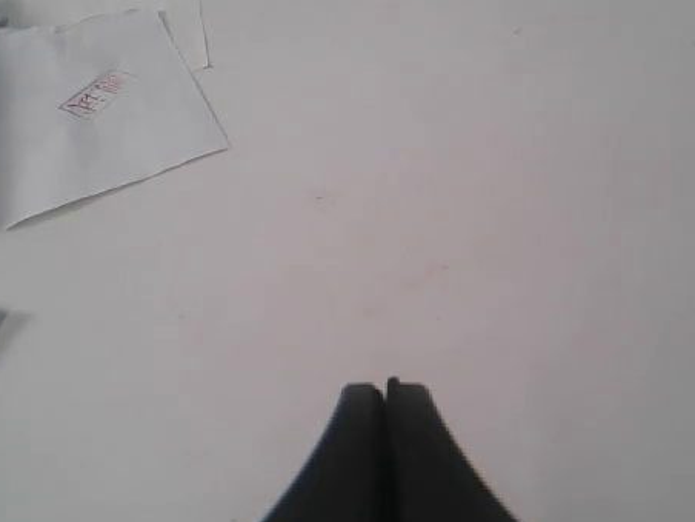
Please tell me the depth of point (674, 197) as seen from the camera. 34.4 centimetres
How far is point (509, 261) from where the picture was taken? 32.8 centimetres
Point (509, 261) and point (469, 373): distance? 6.2 centimetres
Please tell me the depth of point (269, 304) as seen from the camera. 32.4 centimetres
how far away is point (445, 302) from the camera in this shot 31.5 centimetres
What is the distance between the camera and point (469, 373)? 29.0 centimetres
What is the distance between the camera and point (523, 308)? 30.9 centimetres
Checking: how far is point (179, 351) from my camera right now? 31.1 centimetres
